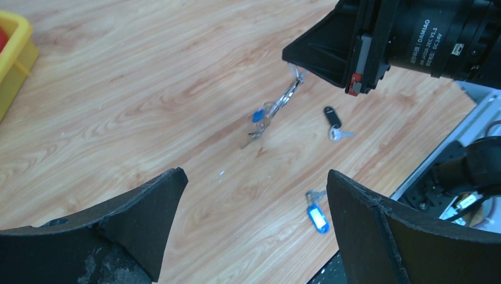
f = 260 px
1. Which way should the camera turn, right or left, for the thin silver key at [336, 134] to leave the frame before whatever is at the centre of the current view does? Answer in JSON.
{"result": "left"}
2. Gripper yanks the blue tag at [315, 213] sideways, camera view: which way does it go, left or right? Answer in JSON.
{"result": "left"}
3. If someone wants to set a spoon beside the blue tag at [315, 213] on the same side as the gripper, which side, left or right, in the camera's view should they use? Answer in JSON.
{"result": "left"}
